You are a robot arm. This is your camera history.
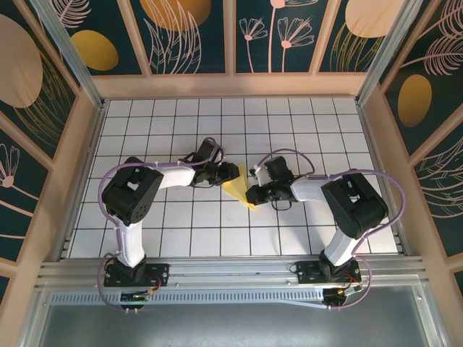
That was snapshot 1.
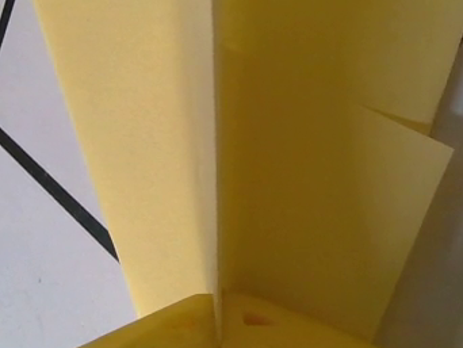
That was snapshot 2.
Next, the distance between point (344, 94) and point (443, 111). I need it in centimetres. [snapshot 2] 1.4
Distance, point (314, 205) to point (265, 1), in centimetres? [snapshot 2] 3.4
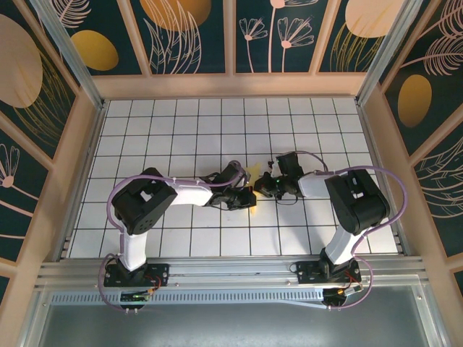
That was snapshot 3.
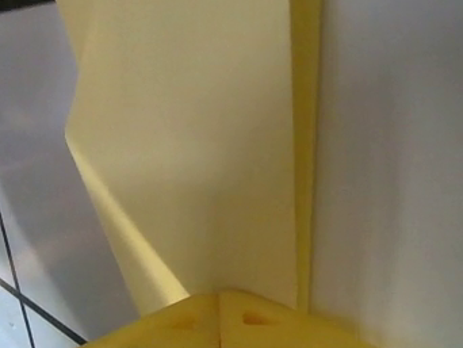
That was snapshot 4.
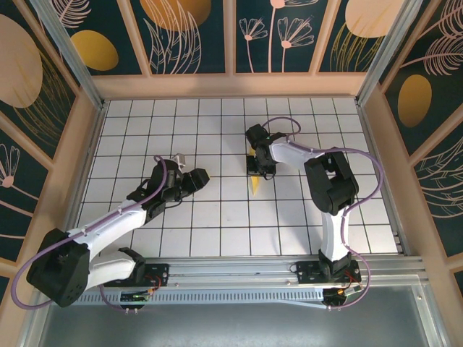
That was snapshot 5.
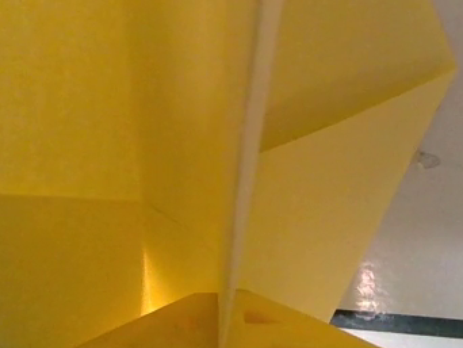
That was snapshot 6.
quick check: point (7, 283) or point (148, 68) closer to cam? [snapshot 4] point (148, 68)
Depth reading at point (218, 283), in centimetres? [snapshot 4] 9.4
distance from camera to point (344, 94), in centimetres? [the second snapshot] 8.2
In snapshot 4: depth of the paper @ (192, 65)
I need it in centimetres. 8.0
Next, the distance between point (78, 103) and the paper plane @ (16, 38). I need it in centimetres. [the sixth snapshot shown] 1.3
